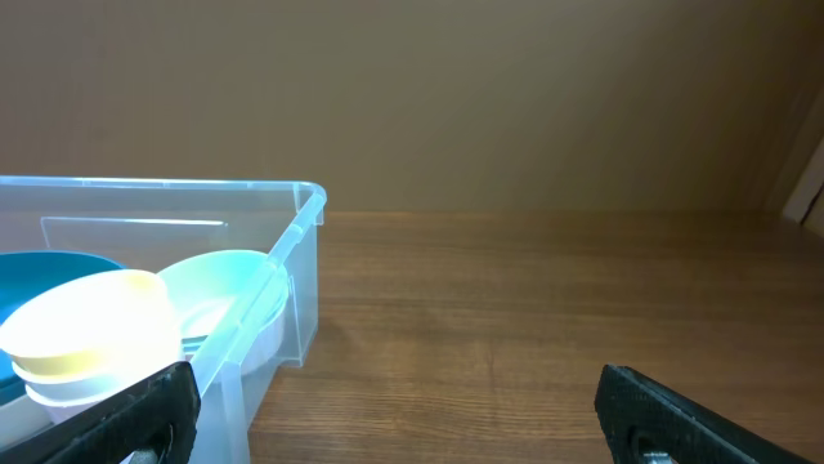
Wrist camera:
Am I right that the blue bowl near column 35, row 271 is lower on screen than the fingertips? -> No
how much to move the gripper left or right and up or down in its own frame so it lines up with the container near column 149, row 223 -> 24.5 cm left, 8.5 cm down
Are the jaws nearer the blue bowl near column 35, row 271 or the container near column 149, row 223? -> The container
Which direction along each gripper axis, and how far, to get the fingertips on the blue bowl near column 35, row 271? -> 34.6 cm left, 12.1 cm down, 25.7 cm forward
